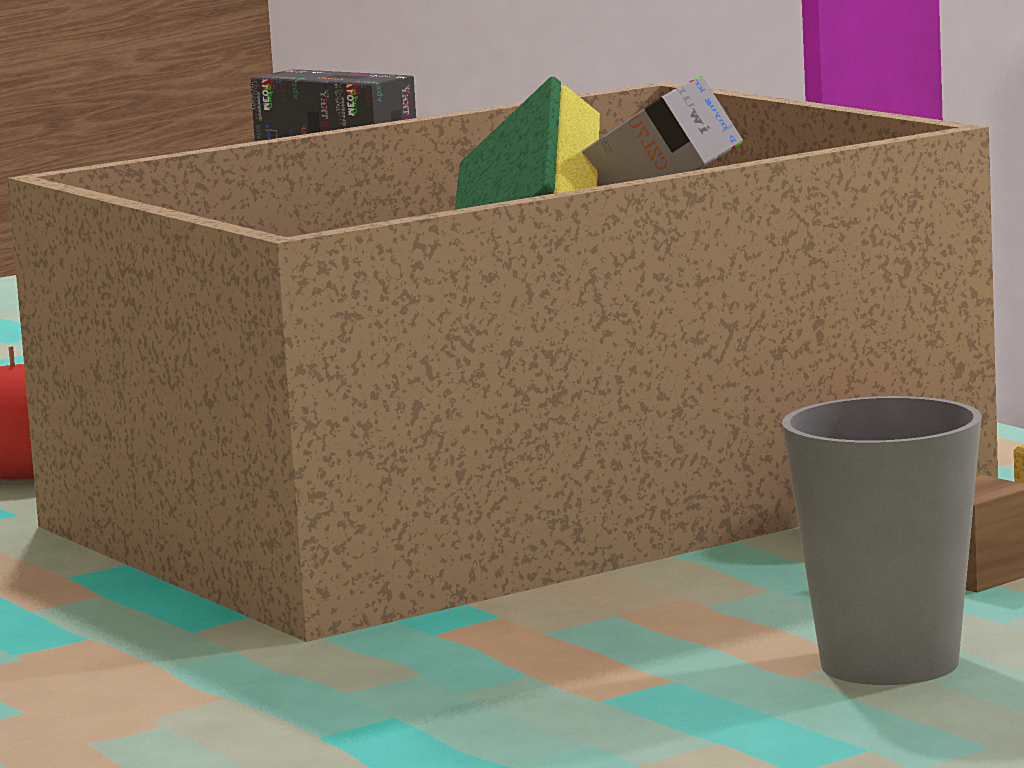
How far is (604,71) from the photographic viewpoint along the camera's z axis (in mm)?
5562

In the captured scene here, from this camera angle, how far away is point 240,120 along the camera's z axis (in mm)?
5927

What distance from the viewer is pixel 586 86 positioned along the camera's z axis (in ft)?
18.339

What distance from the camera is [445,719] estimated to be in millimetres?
1345

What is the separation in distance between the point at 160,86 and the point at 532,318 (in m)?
4.331

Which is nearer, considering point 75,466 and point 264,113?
point 75,466

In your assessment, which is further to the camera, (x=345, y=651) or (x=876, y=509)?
(x=345, y=651)

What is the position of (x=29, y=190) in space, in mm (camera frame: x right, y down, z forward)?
(-224, -90, 1617)

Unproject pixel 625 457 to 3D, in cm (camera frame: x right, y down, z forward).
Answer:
(5.0, 3.2, 153.4)

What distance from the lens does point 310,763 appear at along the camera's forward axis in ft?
4.272

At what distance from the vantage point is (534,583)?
1517 millimetres

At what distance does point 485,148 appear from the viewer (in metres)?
1.668

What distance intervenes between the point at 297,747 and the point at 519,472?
0.225 m

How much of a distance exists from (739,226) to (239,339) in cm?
23.8

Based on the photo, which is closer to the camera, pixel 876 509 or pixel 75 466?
pixel 876 509

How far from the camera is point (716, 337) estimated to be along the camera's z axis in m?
1.551

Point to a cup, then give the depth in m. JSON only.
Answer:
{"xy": [885, 531], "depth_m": 1.335}

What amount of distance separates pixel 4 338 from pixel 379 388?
2.352ft
